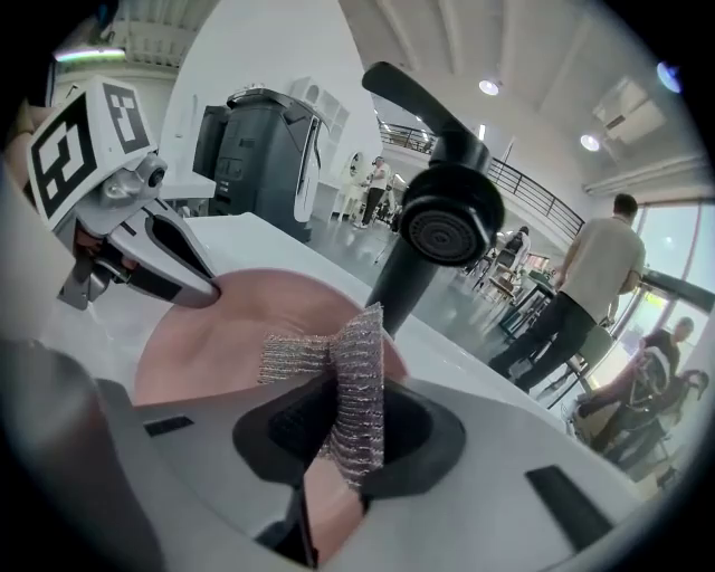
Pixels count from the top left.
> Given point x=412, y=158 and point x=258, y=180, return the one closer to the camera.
Point x=258, y=180.
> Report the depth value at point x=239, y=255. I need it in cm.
20.7 cm.
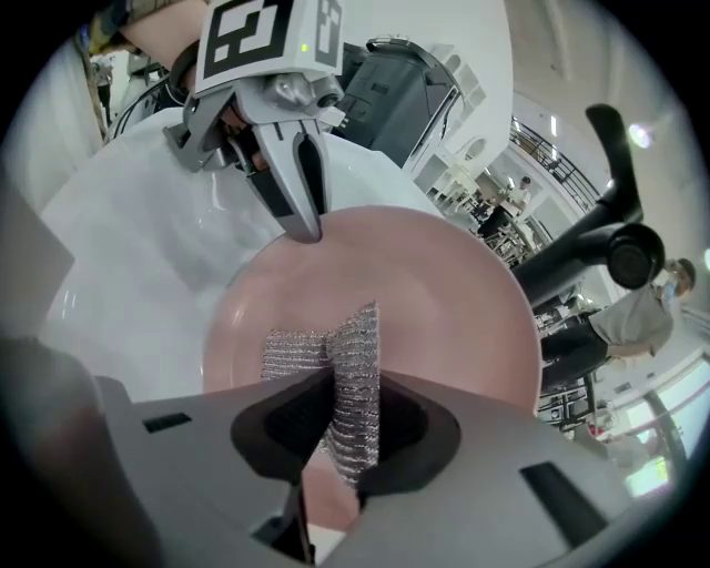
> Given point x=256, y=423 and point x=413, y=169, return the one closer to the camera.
Point x=256, y=423.
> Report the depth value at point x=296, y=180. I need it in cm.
10.5 cm.
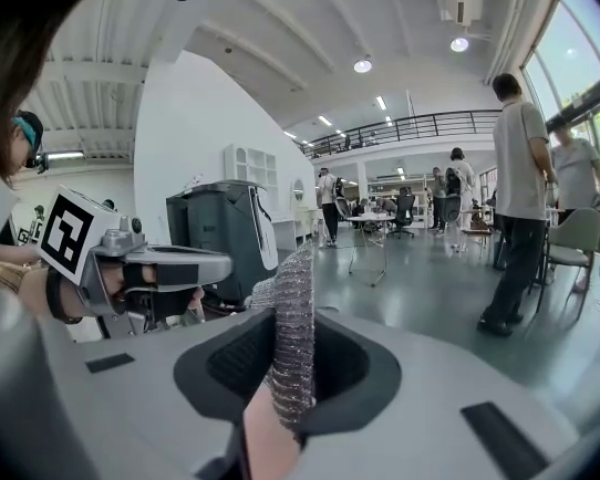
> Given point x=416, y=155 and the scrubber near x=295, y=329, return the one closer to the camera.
The scrubber near x=295, y=329.
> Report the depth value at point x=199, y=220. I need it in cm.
114.4 cm.
